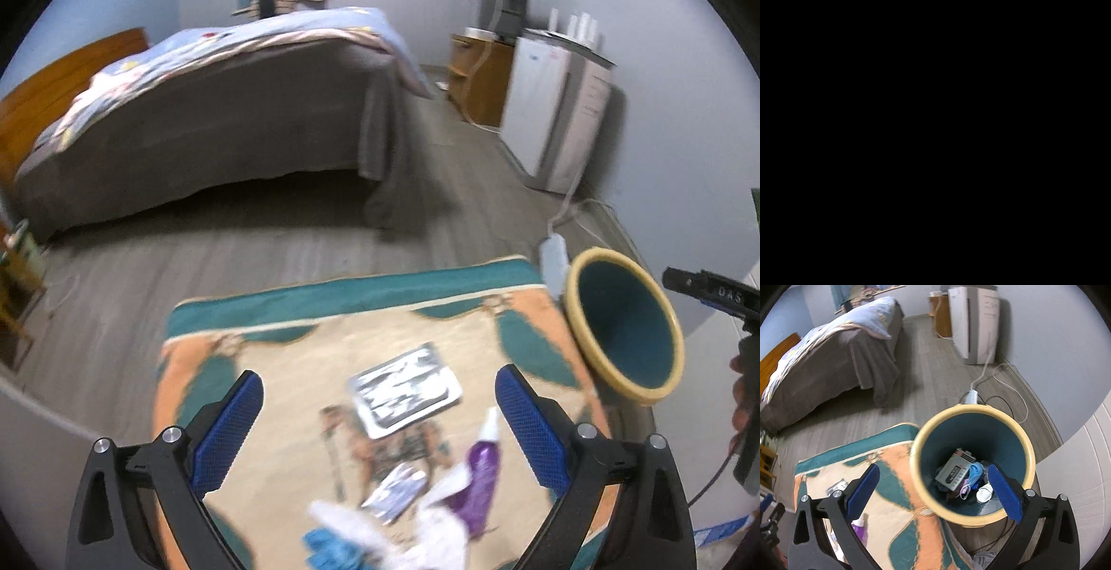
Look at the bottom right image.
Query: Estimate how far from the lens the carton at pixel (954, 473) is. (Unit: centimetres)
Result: About 38.5 cm
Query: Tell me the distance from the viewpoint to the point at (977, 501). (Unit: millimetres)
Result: About 359 mm
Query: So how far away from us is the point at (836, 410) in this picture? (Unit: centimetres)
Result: About 77.8 cm
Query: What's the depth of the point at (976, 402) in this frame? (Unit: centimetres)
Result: About 57.0 cm
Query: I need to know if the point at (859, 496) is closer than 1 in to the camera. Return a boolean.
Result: False
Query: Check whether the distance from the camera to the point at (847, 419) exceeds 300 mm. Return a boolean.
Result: True
